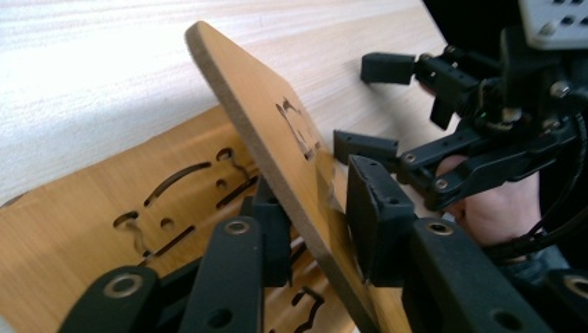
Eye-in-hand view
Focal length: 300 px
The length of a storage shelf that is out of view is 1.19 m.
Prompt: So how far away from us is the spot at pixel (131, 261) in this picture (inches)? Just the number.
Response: 4.6

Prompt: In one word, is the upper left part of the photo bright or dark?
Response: Bright

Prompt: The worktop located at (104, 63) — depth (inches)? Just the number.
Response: 5.5

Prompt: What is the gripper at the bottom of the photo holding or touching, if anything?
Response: A thin brown board with cut-outs

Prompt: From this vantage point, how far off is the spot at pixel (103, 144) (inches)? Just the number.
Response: 5.1

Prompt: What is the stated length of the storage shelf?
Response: 1.19 m

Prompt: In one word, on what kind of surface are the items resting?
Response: Table

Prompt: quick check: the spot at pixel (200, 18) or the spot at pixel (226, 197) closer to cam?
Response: spot at pixel (226, 197)

